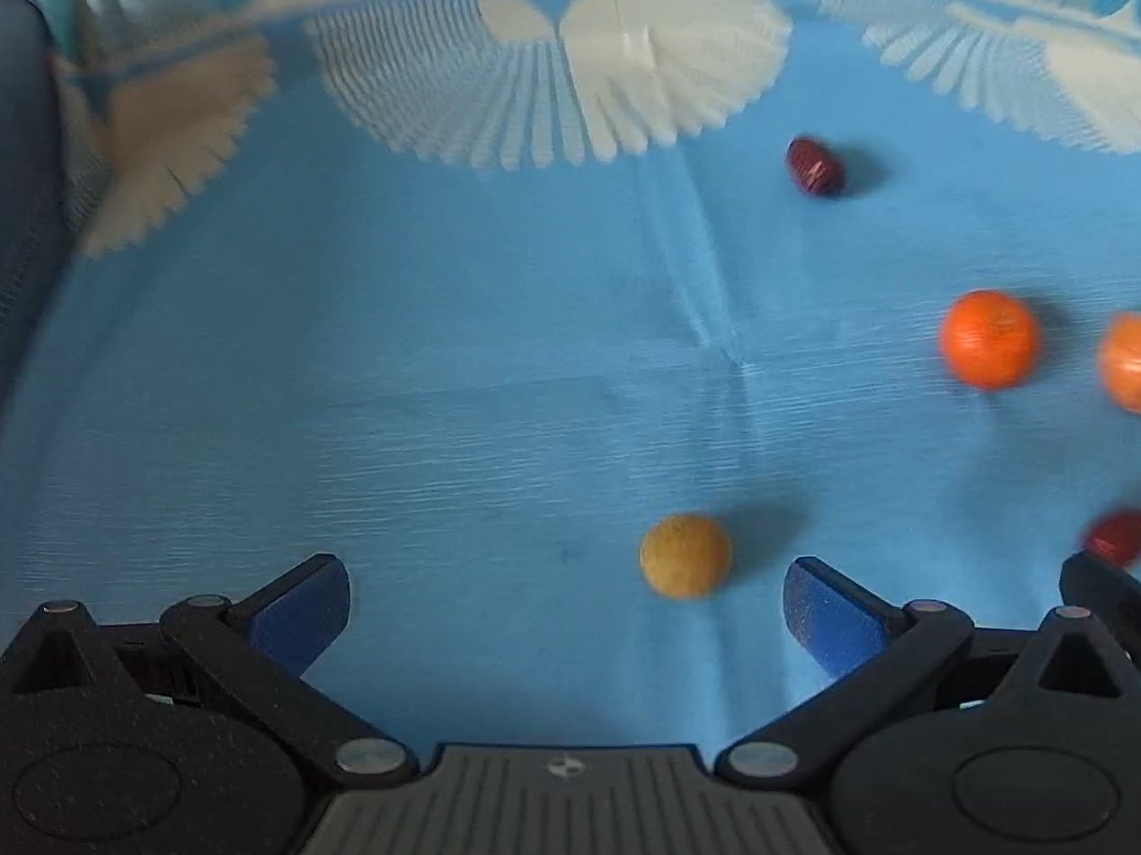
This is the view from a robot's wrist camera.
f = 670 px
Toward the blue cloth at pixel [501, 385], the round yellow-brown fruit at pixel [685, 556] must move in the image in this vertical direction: up.
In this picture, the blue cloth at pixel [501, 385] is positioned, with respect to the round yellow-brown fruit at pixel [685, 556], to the left.
